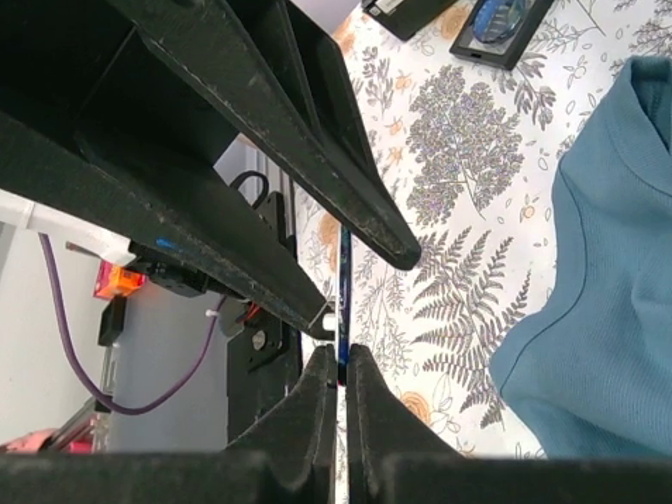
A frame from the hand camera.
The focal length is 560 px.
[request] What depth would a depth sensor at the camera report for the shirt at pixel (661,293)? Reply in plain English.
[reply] That's 24.4 cm.
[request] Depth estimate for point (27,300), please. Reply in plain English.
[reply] Maybe 233.0 cm.
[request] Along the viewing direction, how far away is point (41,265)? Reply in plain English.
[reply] Somewhere near 242.5 cm.
